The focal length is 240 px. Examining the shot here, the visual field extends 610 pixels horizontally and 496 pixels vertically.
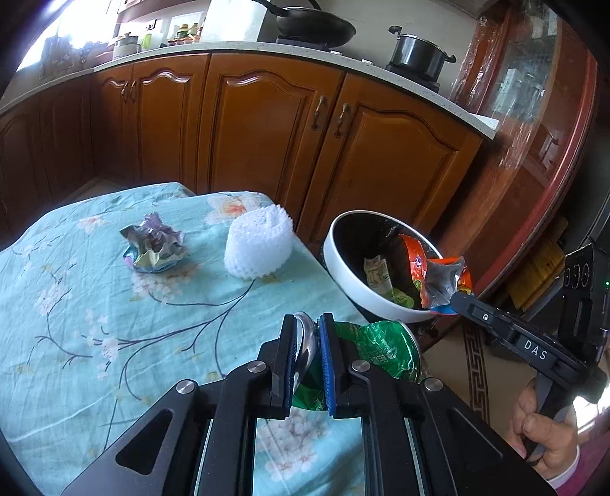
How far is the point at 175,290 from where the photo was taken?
8.48 inches

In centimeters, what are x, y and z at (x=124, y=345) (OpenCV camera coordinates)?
(-16.9, 7.7, 15.6)

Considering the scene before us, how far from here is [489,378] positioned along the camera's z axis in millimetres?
792

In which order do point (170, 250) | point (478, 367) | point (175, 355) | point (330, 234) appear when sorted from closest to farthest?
point (175, 355) < point (170, 250) < point (330, 234) < point (478, 367)

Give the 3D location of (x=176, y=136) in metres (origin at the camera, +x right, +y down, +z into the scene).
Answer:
(-0.520, -0.490, 0.723)

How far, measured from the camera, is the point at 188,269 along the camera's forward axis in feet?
0.78

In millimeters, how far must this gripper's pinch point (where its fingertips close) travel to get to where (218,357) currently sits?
105

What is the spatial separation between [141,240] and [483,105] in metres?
1.15

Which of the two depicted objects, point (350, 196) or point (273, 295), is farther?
point (350, 196)

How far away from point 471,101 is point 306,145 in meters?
0.83

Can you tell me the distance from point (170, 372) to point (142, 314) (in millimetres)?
68

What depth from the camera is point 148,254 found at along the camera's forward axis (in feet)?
0.65

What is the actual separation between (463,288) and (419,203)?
0.62 m

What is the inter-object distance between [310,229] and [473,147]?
64.6 centimetres

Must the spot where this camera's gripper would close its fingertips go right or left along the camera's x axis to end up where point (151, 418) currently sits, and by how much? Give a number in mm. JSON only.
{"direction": "left", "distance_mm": 45}

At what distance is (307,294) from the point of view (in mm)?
254

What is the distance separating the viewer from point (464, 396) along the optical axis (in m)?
0.71

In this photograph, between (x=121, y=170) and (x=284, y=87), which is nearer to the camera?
(x=284, y=87)

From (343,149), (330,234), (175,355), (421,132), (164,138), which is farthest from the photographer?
(164,138)

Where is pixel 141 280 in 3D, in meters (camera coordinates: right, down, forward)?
(-0.183, 0.021, 0.210)

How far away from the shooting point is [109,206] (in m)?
0.34

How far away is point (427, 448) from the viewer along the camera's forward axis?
0.143 ft

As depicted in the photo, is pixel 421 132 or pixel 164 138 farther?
pixel 164 138

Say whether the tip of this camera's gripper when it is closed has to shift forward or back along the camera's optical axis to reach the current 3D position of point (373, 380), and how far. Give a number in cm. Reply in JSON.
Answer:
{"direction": "back", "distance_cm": 6.3}

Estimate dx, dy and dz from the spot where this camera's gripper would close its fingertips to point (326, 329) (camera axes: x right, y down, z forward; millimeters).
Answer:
(8, -4, -29)

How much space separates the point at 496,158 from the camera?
525 millimetres

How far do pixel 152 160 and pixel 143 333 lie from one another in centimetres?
99.4
